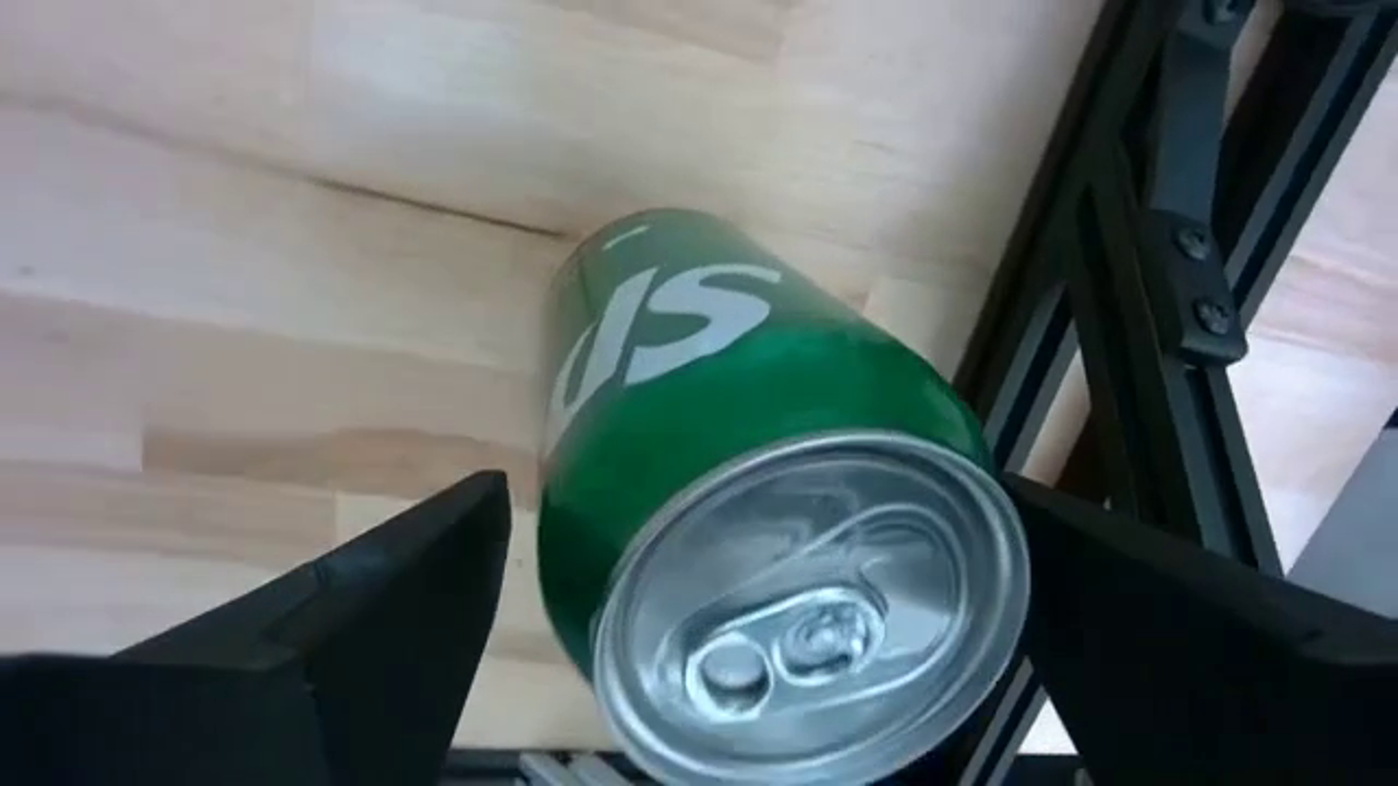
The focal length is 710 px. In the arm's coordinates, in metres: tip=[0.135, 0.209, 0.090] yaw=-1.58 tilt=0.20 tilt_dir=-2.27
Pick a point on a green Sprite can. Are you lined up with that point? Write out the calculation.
Green Sprite can: pixel (783, 557)
Spot straight below the gripper: (761, 506)
Offset right in the picture: about -0.005 m (measured parallel to the ground, though from here the point appears right of the landing spot)
Offset up in the picture: about 0.015 m (measured parallel to the ground, though from here the point appears below the landing spot)
Picture right, in the arm's axes = (cos(yaw), sin(yaw)) = (cos(-1.58), sin(-1.58)) = (-0.009, -1.000)
Picture up, in the arm's axes = (-sin(yaw), cos(yaw)) = (1.000, -0.009)
Move = offset right * picture right + offset up * picture up = -0.005 * (-0.009, -1.000) + 0.015 * (1.000, -0.009) = (0.015, 0.005) m
Target = tip + move = (0.135, 0.209) + (0.015, 0.005) = (0.150, 0.214) m
Distance to move = sqrt(0.015^2 + 0.005^2) = 0.016 m
Lined up (within 0.02 m)? 0.016 < 0.02, so yes
